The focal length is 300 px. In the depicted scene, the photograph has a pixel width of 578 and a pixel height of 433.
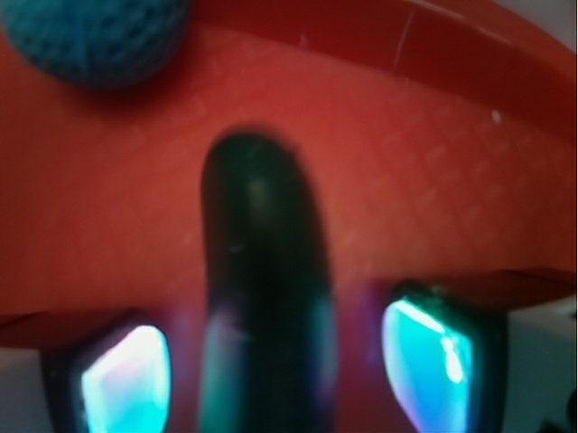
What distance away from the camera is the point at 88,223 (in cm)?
8.5

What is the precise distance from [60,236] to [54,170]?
2.1cm

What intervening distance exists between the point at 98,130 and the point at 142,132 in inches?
0.58

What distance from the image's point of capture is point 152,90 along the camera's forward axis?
0.089 meters

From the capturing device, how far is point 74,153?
0.089 m

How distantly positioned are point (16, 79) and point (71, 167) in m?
0.038

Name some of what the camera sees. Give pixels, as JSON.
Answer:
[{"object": "plastic pickle", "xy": [261, 299]}]

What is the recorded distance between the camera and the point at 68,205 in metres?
0.086

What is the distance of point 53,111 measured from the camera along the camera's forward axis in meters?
0.089

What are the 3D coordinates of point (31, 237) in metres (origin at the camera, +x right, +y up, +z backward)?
(-0.072, -0.005, -0.083)

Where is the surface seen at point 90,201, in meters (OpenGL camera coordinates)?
(-0.055, 0.006, -0.087)

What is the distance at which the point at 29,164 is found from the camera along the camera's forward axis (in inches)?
3.41

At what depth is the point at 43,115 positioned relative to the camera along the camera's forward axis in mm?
89

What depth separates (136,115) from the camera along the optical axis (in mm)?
90
